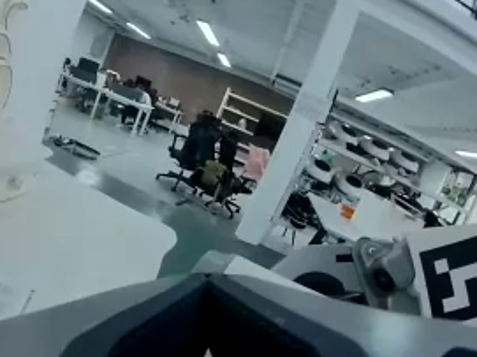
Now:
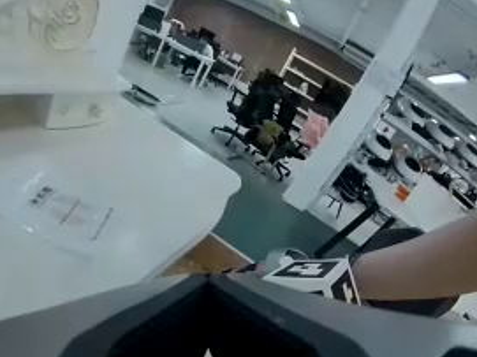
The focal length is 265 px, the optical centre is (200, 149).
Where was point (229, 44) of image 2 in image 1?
[166, 90]
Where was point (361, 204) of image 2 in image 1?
[312, 228]
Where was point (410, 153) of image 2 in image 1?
[350, 171]
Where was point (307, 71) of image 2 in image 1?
[243, 107]
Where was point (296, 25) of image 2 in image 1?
[227, 65]
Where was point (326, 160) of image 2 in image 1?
[271, 192]
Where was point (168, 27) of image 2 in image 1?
[103, 78]
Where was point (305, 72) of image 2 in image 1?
[241, 109]
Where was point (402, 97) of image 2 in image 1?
[333, 121]
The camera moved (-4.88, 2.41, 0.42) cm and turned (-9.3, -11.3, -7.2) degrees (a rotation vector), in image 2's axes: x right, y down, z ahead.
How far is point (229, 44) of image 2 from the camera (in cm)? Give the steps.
Match in image 1: (166, 90)
Lens distortion: small
With the camera's turn undone = (166, 90) rotated by (9.3, 11.3, 7.2) degrees = (229, 42)
Shift in y = 42 - 44 = -2 px, too small to triangulate
Estimated depth ~ 422.9 cm
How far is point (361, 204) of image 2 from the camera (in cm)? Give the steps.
Match in image 1: (312, 228)
Lens distortion: too large to triangulate
Estimated depth ~ 220.7 cm
